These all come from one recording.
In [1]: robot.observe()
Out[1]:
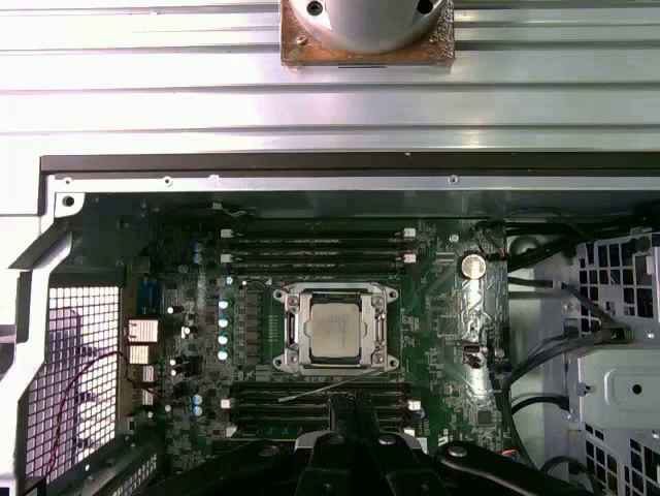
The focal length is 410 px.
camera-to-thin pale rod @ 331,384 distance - 33.6 cm
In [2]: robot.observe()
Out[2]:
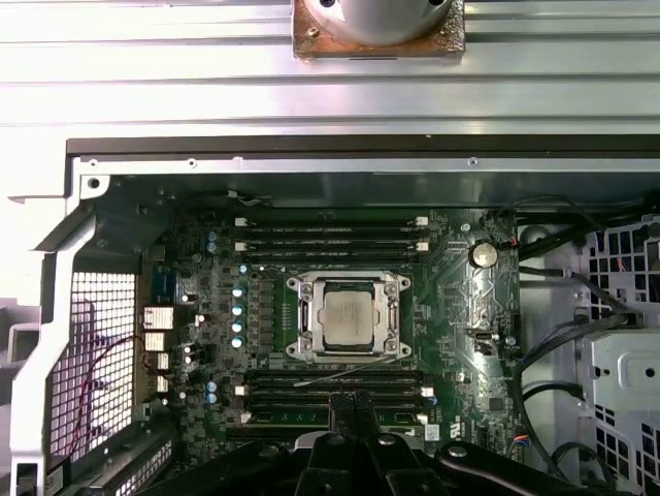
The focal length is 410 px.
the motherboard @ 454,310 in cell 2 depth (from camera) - 34.1 cm
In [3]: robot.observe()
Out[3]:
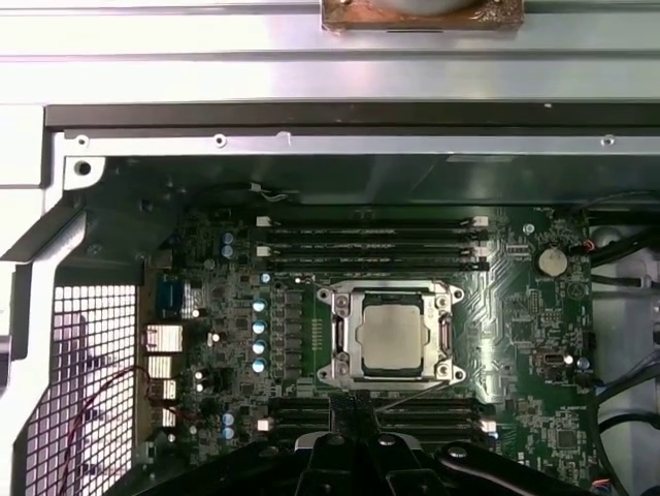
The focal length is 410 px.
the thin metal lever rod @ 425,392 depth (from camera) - 28.2 cm
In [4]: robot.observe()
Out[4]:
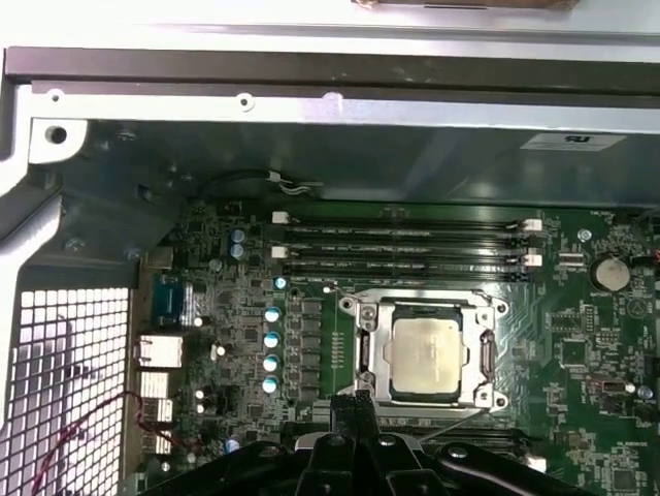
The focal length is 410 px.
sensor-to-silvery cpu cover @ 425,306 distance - 24.5 cm
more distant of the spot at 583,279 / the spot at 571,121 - the spot at 583,279
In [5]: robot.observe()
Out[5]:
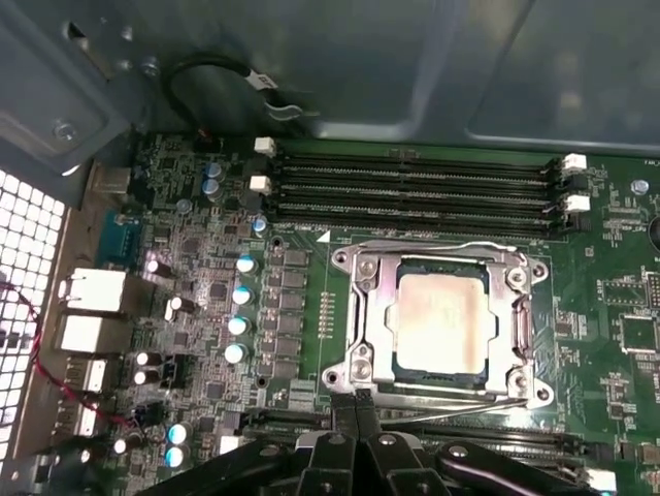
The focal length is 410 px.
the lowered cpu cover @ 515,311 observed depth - 18.4 cm
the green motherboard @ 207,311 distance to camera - 19.5 cm
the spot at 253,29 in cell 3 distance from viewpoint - 32.4 cm
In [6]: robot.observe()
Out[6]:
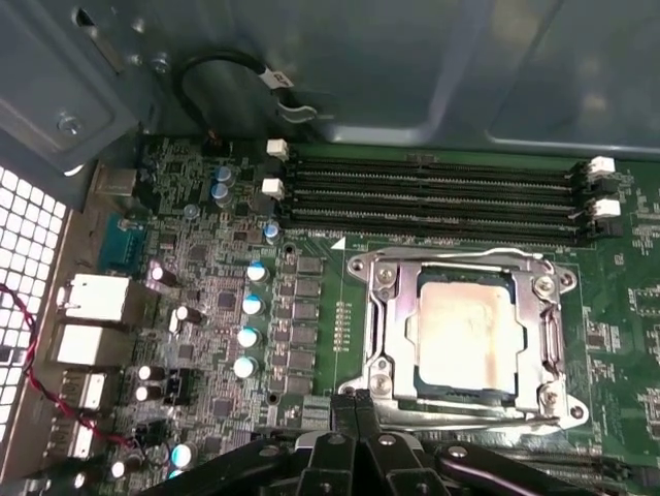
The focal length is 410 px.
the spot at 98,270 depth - 17.8 cm
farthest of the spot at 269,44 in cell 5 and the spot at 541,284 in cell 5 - the spot at 541,284 in cell 5
